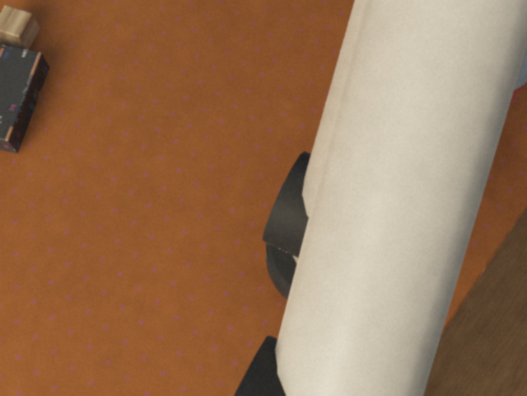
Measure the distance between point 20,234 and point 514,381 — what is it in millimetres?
870

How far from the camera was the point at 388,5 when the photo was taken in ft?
0.694

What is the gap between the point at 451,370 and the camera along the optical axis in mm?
1157

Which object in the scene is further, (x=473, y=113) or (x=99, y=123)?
(x=99, y=123)

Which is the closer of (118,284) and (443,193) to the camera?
(443,193)

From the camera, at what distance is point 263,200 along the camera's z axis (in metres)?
0.594

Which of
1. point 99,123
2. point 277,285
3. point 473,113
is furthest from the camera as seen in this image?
point 99,123

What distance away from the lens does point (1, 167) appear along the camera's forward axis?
60.2 centimetres

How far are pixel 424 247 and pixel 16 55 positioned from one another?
0.492m

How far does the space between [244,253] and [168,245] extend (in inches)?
2.43

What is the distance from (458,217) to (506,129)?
0.436 meters

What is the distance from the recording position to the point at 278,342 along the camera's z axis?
24.5cm

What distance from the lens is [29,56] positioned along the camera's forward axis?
0.609 m

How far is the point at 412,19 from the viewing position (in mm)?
206

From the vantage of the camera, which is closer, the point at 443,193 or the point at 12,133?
the point at 443,193

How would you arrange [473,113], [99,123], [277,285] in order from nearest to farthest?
[473,113], [277,285], [99,123]

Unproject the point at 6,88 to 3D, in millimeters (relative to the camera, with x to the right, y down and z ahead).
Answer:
(-215, -91, 598)

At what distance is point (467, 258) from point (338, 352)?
385 millimetres

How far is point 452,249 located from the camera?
0.218 m

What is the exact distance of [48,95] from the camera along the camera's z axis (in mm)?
627

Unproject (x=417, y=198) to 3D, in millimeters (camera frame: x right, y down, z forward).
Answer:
(45, 0, 210)

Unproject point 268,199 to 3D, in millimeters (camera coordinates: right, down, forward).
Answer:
(4, 1, 594)

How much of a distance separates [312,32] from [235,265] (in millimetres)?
228
